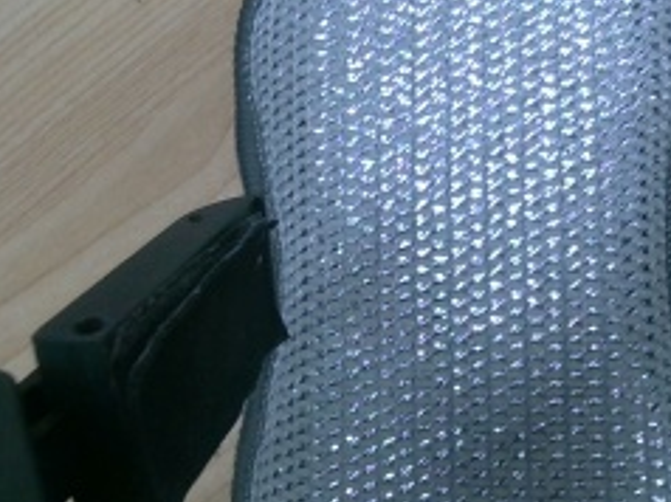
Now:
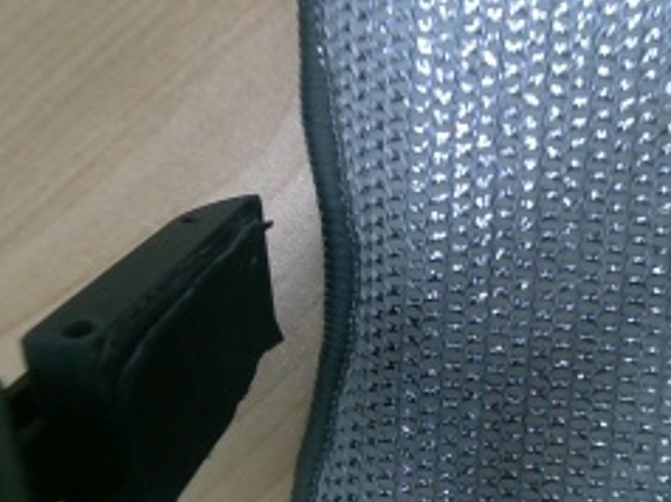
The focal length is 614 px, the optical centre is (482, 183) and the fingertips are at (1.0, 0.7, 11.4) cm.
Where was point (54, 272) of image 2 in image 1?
[32, 261]
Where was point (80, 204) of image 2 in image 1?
[59, 206]
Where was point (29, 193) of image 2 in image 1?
[22, 197]
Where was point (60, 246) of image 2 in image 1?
[40, 241]
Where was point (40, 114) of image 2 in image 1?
[40, 134]
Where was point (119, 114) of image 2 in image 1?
[99, 134]
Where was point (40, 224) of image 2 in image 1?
[26, 222]
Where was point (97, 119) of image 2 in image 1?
[81, 138]
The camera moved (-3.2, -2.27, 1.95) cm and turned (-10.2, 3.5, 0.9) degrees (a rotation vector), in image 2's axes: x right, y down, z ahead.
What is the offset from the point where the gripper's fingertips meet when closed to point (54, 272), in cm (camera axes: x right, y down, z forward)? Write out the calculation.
Match in image 1: (32, 261)
Lens distortion: small
Corrected for the turn = (32, 261) rotated by (10.2, -3.5, -0.9) degrees = (-24, 160)
Shift in y = 160 - 272 = -112 px
Pixels from centre = 160 - 183 = -23 px
Depth = (focal length * move down - pixels from centre * move ahead) / shift = (614 * (-2.27) - (-23) * 1.95) / (-112) = (-1393.78 - (-44.85)) / (-112) = -1348.93 / (-112) = 12.0 cm
Right of the camera = (x - centre x) * depth / focal length = (54 - 482) * 12.0 / 614 = -8.4 cm
Down from the camera = (y - centre y) * depth / focal length = (272 - 183) * 12.0 / 614 = 1.7 cm
From the fingertips = (right, down, depth) - fingertips = (-8.4, 1.7, 12.0) - (1.0, 0.7, 11.4) = (-9.4, 1.0, 0.6) cm
Between the fingers? no
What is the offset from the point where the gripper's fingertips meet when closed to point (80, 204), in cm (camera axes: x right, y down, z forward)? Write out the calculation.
Match in image 1: (59, 206)
Lens distortion: small
Corrected for the turn = (59, 206) rotated by (10.2, -3.5, -0.9) degrees = (-3, 102)
Shift in y = 102 - 204 = -102 px
Pixels from centre = 102 - 183 = -81 px
Depth = (focal length * move down - pixels from centre * move ahead) / shift = (614 * (-2.27) - (-81) * 1.95) / (-102) = (-1393.78 - (-157.95)) / (-102) = -1235.83 / (-102) = 12.1 cm
Right of the camera = (x - centre x) * depth / focal length = (80 - 482) * 12.1 / 614 = -7.9 cm
Down from the camera = (y - centre y) * depth / focal length = (204 - 183) * 12.1 / 614 = 0.4 cm
From the fingertips = (right, down, depth) - fingertips = (-7.9, 0.4, 12.1) - (1.0, 0.7, 11.4) = (-8.9, -0.3, 0.7) cm
Between the fingers? no
